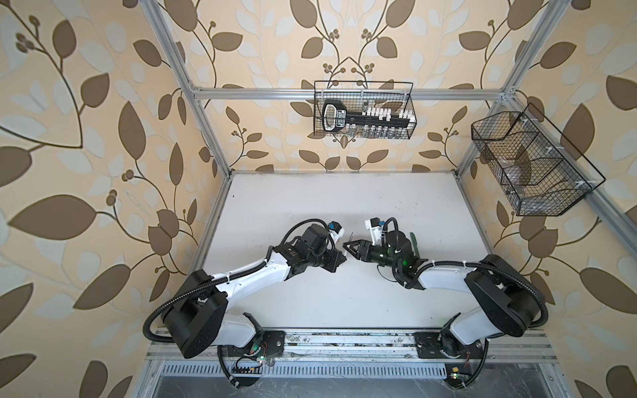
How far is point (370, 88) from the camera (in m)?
0.926
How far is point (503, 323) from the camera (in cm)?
45.6
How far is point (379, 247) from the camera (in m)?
0.778
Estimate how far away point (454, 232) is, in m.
1.003
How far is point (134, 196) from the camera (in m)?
0.689
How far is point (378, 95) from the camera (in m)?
0.917
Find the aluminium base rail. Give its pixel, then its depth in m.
(309, 354), 0.738 m
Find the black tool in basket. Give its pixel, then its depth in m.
(335, 118), 0.853 m
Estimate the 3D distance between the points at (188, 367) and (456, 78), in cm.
130.0
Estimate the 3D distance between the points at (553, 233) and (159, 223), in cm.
122.9
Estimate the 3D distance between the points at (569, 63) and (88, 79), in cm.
125.8
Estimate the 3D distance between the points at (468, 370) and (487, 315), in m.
0.372
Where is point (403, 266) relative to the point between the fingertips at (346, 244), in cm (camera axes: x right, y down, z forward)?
15.0, 3.3, -15.6
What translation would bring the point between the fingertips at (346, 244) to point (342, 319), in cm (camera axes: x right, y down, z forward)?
-1.8, 23.6, -5.1
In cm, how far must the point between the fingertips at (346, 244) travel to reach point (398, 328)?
31.3
